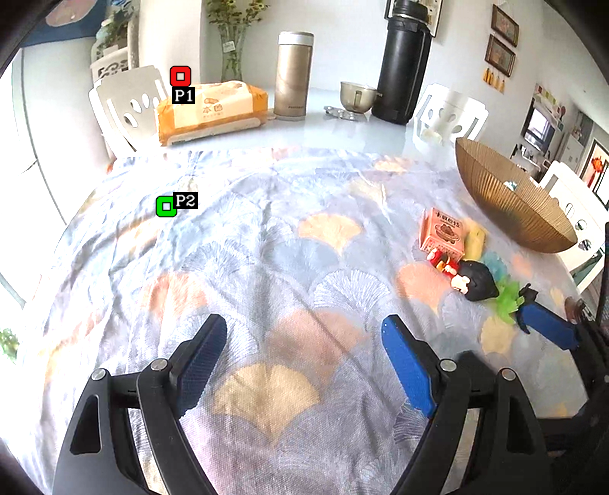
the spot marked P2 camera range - 0.201 m
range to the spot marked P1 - 0.543 m
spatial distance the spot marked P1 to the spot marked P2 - 0.710 m
